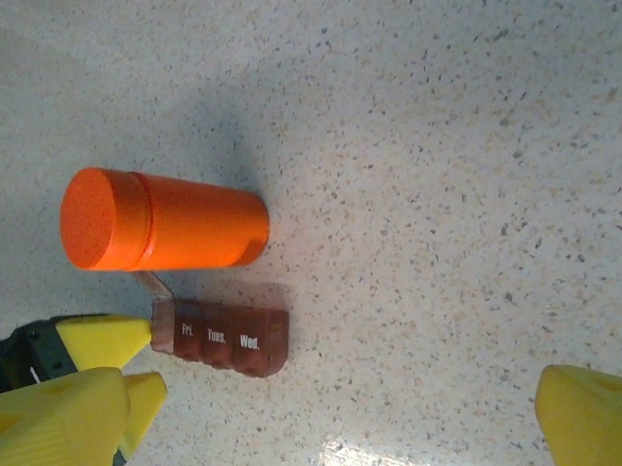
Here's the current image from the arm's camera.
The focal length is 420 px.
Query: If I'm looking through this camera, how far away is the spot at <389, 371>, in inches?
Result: Maybe 8.9 inches.
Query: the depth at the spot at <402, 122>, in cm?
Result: The depth is 22.9 centimeters.
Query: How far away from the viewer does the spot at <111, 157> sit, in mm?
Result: Roughly 393 millimeters.
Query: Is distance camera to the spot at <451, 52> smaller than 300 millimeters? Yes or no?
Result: Yes.
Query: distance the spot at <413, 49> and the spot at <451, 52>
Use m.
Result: roughly 0.022 meters
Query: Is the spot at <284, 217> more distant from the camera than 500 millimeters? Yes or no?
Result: No.
